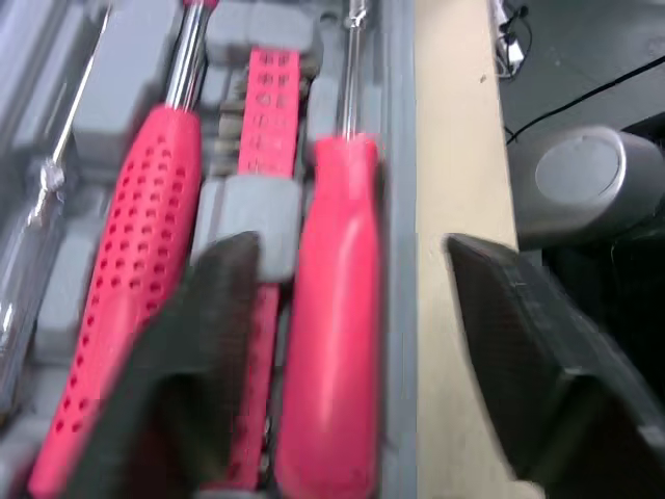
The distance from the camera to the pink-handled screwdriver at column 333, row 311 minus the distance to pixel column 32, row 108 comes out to -21 millimeters.
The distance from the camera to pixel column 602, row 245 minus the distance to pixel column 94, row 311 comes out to 217 millimeters.
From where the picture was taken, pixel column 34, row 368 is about 99 millimeters away.
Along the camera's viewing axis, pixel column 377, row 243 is 107 millimeters out.
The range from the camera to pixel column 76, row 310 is 103 millimeters.
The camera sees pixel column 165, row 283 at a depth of 104 millimeters.
